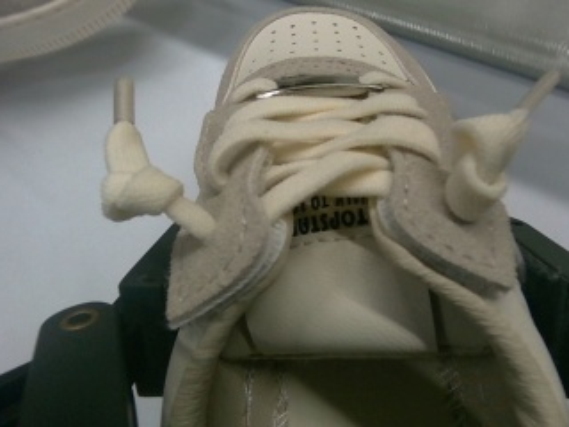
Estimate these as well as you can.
Q1. Work out how far the surface at (230, 404) is from the surface at (530, 127).
A1. approx. 16.6cm

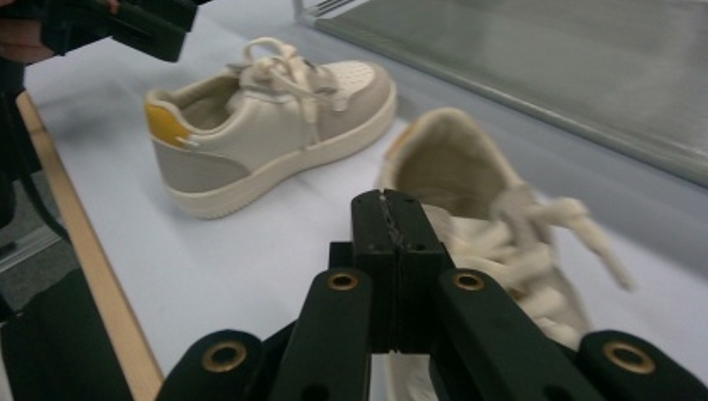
Q2. Work out how far the surface at (208, 197) is from the surface at (36, 338).
A2. approx. 20.7cm

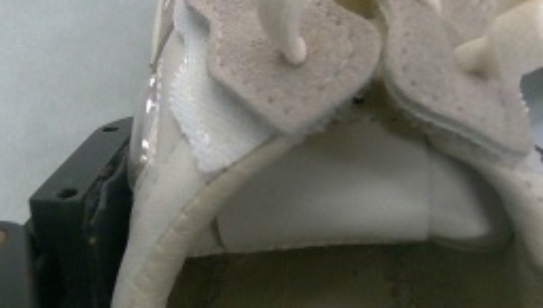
Q3. Work out how far the surface at (442, 275) is from the surface at (291, 285).
A3. approx. 2.8cm

